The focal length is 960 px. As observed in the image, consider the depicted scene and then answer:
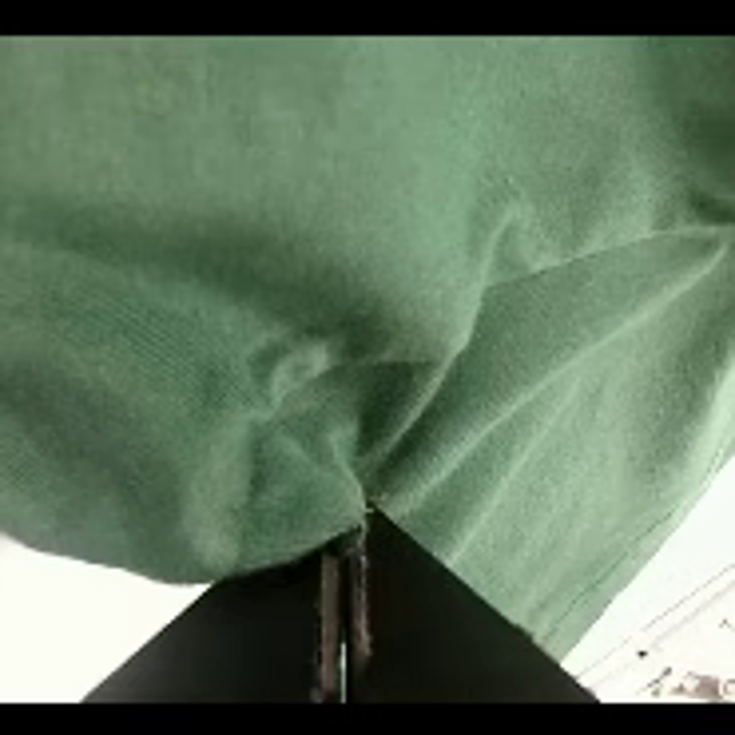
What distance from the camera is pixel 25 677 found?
0.466ft

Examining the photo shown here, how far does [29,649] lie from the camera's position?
139 millimetres

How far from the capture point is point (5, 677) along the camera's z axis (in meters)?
0.14

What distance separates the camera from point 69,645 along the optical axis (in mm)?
144

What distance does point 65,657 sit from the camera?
14.5 cm
